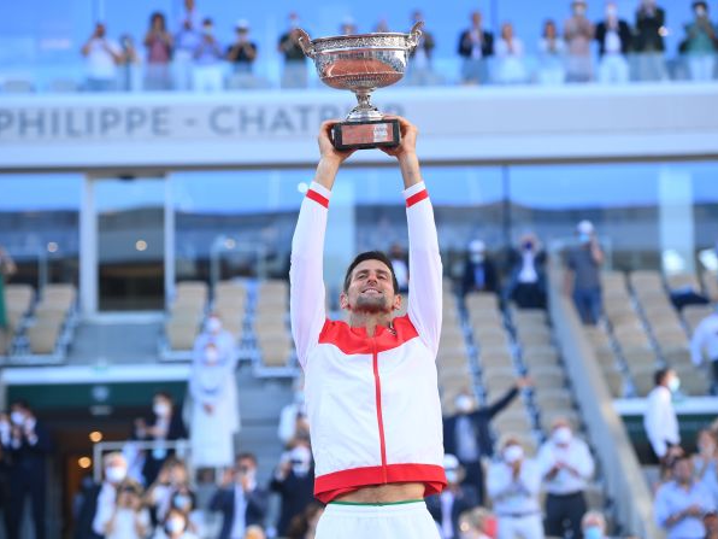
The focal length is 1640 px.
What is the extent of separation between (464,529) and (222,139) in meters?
8.99

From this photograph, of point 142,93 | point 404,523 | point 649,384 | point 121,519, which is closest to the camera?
point 404,523

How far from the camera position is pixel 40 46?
67.1 feet

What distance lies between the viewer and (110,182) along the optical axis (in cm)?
2179

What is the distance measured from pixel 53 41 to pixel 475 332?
21.7 ft

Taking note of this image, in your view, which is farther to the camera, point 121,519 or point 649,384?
point 649,384

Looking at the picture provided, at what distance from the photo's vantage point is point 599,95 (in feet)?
67.8

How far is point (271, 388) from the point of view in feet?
59.6

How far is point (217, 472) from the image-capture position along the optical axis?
52.8ft

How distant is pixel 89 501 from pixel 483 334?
584 cm

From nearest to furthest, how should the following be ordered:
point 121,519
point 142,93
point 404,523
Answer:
1. point 404,523
2. point 121,519
3. point 142,93

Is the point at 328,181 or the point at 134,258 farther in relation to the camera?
the point at 134,258

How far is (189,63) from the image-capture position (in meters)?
20.7

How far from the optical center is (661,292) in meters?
19.9

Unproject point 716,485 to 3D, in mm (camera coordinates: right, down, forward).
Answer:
(3138, 1894, 14395)

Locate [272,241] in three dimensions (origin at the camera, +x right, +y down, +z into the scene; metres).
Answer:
(-1.11, -0.36, 21.17)

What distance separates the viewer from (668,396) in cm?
1512

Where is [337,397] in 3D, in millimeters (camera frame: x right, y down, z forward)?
(-66, 399, 5121)

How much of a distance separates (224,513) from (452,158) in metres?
8.40

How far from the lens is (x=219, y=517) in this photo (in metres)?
15.1

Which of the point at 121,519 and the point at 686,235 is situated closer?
the point at 121,519

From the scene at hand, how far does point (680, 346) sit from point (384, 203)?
16.2ft

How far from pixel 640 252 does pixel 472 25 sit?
3643 mm
